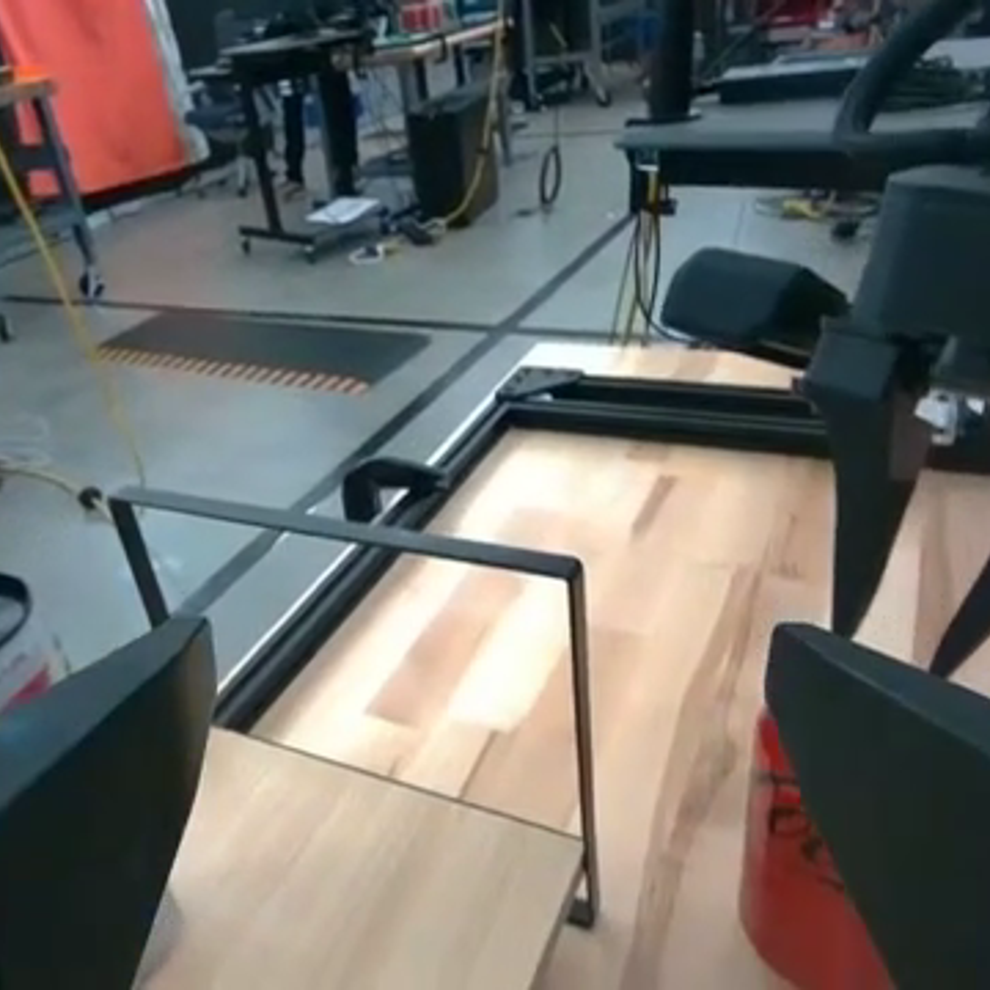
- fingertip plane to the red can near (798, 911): 14 centimeters
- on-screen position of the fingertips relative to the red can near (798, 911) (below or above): Above
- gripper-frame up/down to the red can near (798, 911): Down 18 centimeters
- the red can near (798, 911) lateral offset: Right 12 centimeters
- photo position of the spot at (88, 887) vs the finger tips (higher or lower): Lower
